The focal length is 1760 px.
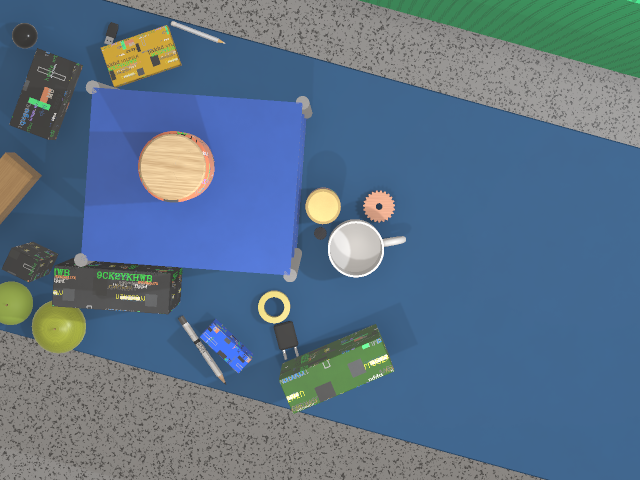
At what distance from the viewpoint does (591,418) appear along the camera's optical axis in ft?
9.168

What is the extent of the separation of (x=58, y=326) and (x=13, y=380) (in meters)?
1.012

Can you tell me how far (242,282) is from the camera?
2786mm

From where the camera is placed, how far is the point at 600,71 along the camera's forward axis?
3.649 meters

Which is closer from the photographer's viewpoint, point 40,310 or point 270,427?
point 40,310

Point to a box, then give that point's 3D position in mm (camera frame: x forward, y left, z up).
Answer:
(29, 261), at (2593, 427, -32)

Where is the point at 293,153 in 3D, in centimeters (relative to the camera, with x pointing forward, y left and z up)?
(225.8, 3.4, 11.1)

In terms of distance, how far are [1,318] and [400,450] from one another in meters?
1.203

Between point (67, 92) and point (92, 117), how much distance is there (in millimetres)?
474

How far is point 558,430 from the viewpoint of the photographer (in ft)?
9.172

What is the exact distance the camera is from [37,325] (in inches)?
107.18

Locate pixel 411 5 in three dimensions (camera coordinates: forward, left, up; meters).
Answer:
(3.447, -0.179, 0.459)

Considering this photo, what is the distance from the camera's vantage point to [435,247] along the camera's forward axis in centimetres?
278.2

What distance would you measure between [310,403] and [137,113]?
1.842 ft

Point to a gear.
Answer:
(383, 210)

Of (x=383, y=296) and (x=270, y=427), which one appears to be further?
(x=270, y=427)

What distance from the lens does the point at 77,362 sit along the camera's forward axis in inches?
144.92

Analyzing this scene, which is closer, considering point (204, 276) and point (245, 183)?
point (245, 183)

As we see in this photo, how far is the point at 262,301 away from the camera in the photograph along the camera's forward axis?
2.768 metres
